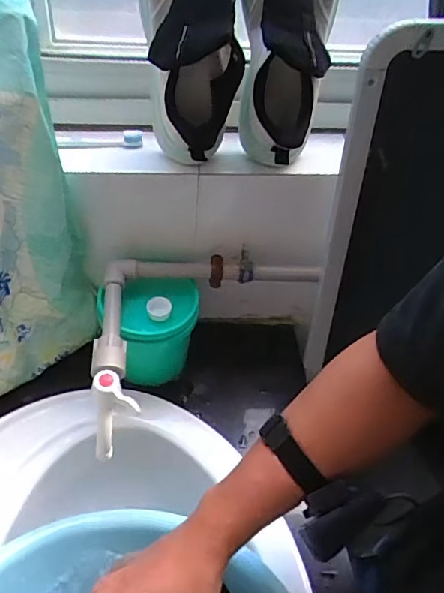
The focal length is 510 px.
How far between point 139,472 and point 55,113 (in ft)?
1.57

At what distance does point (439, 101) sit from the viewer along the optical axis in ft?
1.72

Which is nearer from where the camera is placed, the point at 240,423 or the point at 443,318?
the point at 443,318

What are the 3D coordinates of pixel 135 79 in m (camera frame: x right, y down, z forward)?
(-0.108, -0.272, 0.617)

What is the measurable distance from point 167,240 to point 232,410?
240mm

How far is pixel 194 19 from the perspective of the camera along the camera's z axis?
472 mm

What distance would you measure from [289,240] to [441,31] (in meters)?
0.29

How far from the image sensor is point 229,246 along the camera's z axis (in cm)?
68.8

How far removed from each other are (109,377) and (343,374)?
219 millimetres

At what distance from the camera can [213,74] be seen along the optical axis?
22.14 inches

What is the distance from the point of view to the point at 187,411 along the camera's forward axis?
0.67 m

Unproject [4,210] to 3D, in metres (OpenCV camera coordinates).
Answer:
(-0.243, -0.095, 0.550)

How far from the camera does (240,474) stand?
0.46 m

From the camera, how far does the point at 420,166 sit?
1.883 ft

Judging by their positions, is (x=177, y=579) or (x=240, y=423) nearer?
(x=177, y=579)

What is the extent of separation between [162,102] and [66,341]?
0.35 m

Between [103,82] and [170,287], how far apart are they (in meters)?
0.27

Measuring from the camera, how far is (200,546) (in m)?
0.43

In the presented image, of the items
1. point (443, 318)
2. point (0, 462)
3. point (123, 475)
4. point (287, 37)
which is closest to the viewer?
point (443, 318)

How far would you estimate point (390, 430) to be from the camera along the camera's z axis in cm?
43.7

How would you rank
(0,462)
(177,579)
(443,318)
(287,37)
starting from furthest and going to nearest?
(0,462) > (287,37) > (177,579) > (443,318)

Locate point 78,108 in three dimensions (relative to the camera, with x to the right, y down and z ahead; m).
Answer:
(-0.187, -0.244, 0.639)

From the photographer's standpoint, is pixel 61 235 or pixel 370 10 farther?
pixel 370 10
